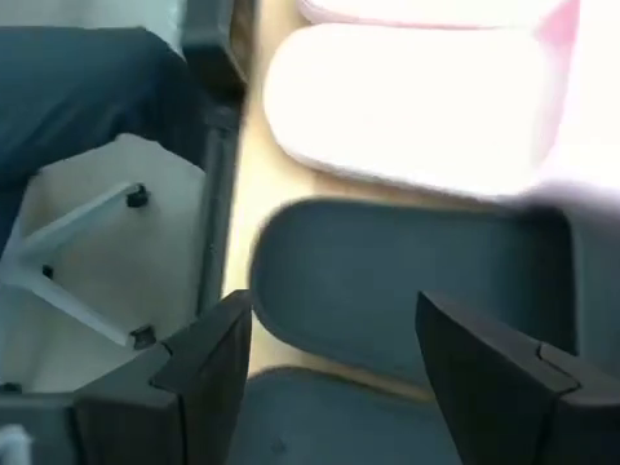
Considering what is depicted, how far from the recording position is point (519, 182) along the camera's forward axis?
188mm

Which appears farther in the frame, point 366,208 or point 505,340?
point 366,208

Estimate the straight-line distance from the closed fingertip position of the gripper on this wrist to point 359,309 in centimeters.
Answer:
9.2

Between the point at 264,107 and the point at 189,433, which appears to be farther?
the point at 264,107

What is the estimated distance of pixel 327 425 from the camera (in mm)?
201

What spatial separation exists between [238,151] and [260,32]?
0.08 metres

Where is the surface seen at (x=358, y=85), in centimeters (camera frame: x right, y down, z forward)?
(2.6, -7.8, 22.4)

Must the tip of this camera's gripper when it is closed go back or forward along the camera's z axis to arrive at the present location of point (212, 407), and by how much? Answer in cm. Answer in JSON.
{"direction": "back", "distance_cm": 3.8}

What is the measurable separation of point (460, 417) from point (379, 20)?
214mm

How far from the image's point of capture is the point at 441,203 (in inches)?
8.74

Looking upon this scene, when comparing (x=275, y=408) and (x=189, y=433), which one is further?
(x=275, y=408)

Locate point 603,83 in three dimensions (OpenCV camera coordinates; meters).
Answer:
(0.129, -0.066, 0.188)

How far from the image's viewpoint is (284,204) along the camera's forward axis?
21.7 centimetres

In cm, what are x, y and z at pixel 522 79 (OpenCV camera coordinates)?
(10.5, -7.6, 21.1)

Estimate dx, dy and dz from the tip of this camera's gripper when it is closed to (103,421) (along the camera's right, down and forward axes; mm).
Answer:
(-25, -1, -71)

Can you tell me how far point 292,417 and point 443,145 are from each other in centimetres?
15.2

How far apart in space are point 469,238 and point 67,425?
0.19 m

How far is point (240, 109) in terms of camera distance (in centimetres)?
24.3

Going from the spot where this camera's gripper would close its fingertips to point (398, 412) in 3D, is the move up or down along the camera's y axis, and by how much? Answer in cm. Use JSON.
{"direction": "down", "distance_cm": 6.6}

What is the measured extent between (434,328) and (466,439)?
2.3 cm

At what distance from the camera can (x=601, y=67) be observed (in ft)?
0.62

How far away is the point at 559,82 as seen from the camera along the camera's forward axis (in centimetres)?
20.7

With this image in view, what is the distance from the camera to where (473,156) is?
0.20 meters

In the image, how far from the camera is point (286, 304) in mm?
202
